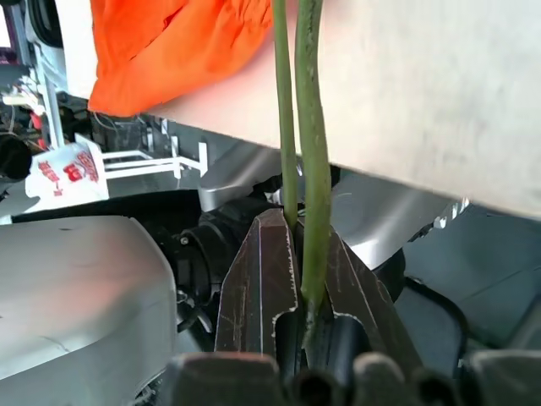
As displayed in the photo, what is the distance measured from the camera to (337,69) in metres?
0.131

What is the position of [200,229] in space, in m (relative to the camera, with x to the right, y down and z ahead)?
(-0.067, 0.028, 0.346)

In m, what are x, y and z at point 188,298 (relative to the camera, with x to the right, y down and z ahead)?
(-0.072, 0.089, 0.312)

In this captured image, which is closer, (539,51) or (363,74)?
(539,51)

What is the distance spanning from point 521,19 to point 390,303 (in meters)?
0.078

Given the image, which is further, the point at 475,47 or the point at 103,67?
the point at 103,67

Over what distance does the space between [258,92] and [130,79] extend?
15.2 cm

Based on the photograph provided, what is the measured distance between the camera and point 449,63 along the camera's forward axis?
0.097m

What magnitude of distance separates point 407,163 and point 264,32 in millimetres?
89

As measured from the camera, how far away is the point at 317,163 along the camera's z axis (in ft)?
0.203

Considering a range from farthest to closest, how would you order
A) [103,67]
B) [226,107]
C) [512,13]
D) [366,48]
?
[103,67] → [226,107] → [366,48] → [512,13]

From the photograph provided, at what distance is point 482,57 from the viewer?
90 mm

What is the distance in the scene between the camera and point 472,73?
93 mm

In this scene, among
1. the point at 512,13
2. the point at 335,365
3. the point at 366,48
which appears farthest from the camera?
the point at 366,48

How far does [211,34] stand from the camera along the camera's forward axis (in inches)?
6.46

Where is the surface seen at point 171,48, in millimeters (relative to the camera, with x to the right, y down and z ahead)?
(-54, -88, 190)

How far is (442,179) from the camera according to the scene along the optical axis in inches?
4.17

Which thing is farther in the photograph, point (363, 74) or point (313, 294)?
point (363, 74)

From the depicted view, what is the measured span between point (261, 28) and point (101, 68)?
276 millimetres

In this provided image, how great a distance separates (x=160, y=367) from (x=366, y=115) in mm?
251

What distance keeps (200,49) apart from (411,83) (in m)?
0.111

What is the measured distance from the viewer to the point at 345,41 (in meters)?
0.125

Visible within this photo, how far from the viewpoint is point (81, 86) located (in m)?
0.573
